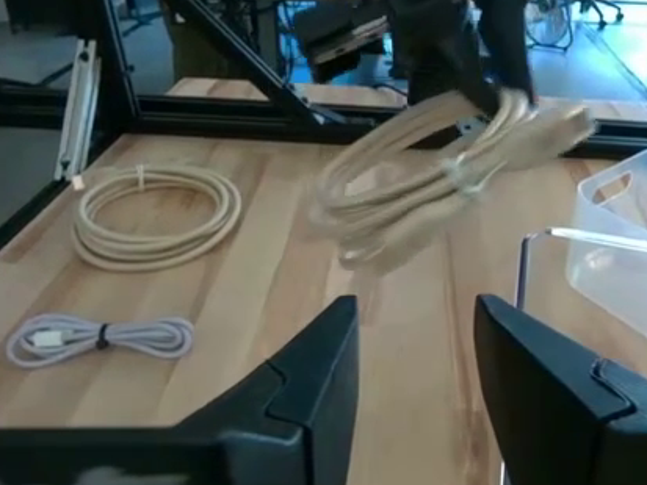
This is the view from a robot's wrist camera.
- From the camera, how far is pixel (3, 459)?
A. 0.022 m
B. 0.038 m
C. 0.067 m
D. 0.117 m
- B
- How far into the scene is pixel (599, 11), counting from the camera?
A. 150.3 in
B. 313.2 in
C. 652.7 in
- A
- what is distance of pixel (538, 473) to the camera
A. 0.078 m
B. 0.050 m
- A
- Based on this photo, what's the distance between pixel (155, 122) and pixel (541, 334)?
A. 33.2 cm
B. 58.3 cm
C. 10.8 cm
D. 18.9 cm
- B
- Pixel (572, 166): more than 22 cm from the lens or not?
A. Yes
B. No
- A
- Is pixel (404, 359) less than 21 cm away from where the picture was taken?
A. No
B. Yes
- A
